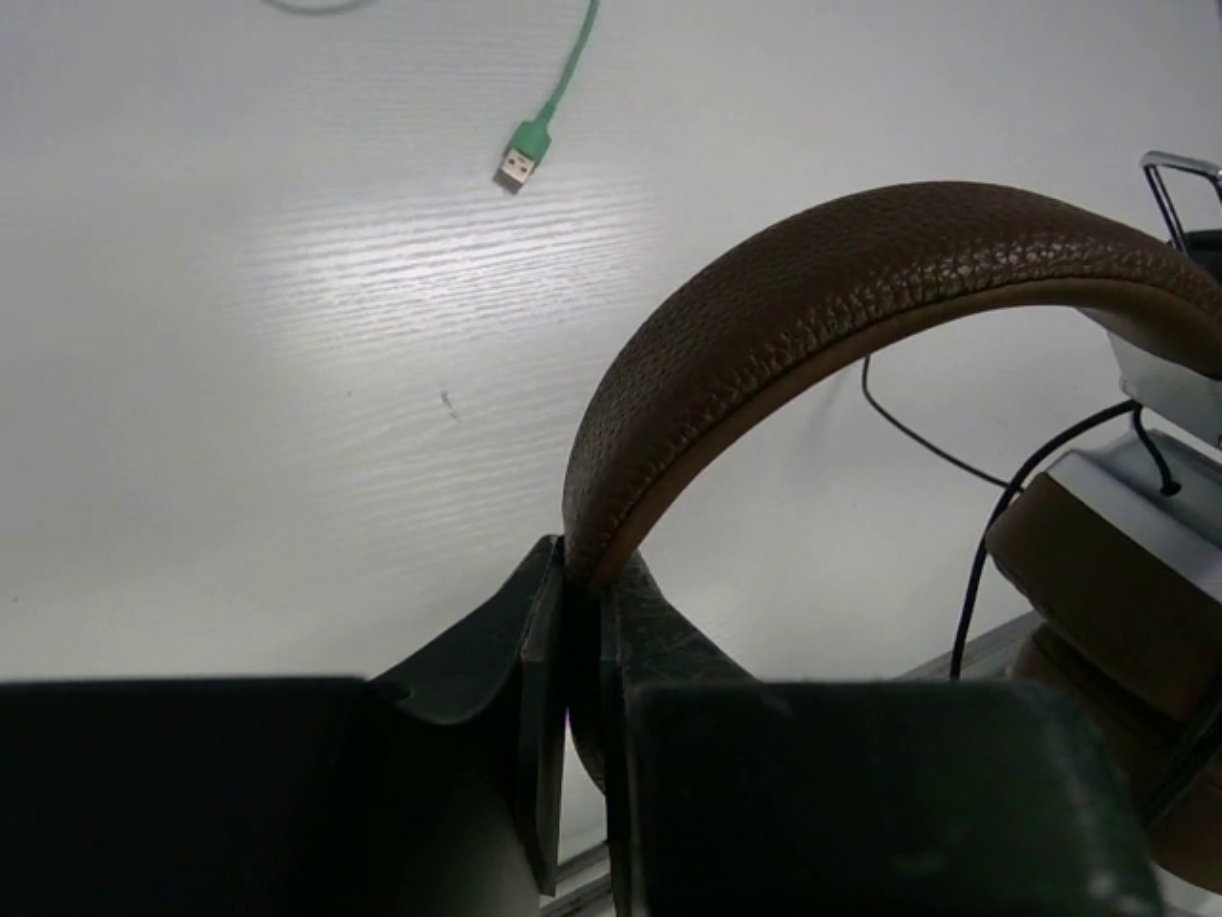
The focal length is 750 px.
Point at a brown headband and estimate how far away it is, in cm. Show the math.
Location: (860, 266)
Edge pixels: (575, 441), (1159, 242)
Size in pixels = sqrt((1159 - 575)^2 + (441 - 242)^2) = 617 px
Real size: about 9.0 cm
Depth = focal length * real size / size in pixels = 750 * 9.0 / 617 = 10.9 cm
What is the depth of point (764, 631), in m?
0.36
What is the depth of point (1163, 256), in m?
0.10
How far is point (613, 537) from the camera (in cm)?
11.1
